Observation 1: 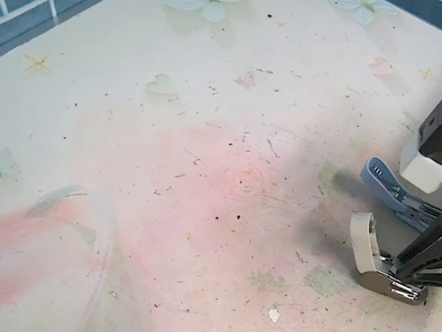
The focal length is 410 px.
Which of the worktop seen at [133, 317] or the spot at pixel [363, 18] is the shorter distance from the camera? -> worktop seen at [133, 317]
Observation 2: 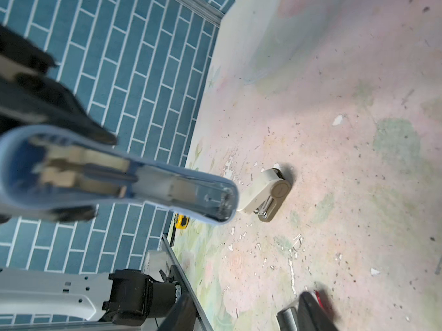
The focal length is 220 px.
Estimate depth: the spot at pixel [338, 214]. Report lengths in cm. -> 19.3
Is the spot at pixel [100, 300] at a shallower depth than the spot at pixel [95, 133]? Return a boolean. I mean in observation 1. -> True
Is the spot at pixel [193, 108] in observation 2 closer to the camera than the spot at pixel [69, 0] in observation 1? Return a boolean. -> False
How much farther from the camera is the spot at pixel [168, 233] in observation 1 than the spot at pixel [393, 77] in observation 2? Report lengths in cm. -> 20.5
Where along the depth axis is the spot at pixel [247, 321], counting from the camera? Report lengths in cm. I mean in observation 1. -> 33.0
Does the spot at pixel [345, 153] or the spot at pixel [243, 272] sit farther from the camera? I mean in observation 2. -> spot at pixel [243, 272]
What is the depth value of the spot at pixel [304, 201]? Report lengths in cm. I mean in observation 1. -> 42.1
